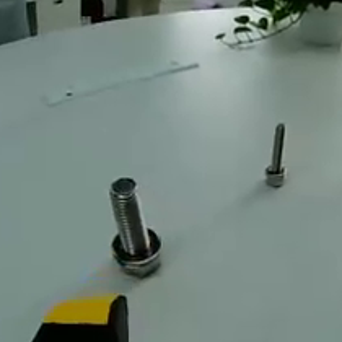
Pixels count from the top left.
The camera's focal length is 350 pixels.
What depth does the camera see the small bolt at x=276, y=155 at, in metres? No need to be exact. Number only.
0.30
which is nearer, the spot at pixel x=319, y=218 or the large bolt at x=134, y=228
large bolt at x=134, y=228
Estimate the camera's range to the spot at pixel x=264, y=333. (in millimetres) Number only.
191
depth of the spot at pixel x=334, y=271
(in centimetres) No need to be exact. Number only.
22
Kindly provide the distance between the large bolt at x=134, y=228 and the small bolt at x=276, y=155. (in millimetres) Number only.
152
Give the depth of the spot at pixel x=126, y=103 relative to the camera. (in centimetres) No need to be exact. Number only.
50
